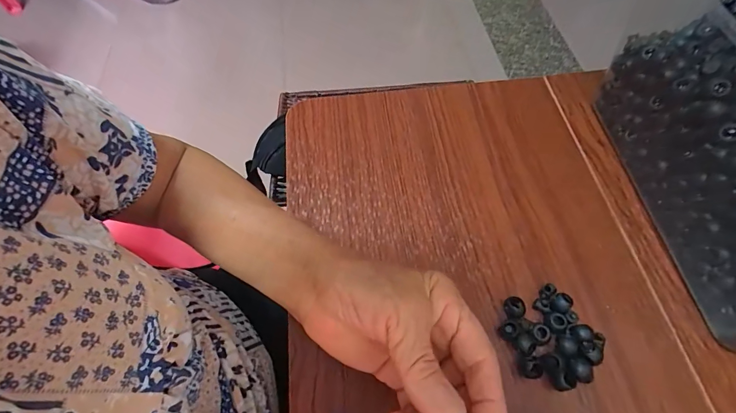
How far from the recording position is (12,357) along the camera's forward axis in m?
0.145

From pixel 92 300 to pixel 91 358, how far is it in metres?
0.027

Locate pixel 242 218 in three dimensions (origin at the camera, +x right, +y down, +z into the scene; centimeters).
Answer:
(-8.8, 0.9, 25.4)

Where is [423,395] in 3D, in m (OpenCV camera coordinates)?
(0.027, 0.091, 0.173)

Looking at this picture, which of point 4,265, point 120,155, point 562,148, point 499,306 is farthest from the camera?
point 562,148

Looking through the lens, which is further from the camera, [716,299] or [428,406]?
[716,299]

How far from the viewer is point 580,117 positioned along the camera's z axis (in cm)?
37.8

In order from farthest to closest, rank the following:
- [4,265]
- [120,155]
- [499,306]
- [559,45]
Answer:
1. [559,45]
2. [499,306]
3. [120,155]
4. [4,265]

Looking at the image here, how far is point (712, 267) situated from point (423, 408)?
24.8cm

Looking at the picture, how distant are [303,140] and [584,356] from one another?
0.993 feet

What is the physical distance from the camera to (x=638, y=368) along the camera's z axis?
0.858 ft

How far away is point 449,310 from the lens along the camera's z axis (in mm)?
195

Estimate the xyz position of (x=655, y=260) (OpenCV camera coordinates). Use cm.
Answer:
(24.0, 4.5, 30.1)

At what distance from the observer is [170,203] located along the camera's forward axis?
29.3 centimetres

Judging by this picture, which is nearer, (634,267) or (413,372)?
(413,372)

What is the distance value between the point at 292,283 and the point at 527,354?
0.567 feet

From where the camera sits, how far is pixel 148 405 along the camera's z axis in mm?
190

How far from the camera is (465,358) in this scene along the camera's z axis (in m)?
0.188

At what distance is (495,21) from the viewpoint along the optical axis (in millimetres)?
1429

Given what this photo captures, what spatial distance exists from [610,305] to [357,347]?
8.20 inches

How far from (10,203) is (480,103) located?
377 mm

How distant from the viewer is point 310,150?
14.24 inches

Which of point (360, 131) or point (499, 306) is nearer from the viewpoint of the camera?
point (499, 306)
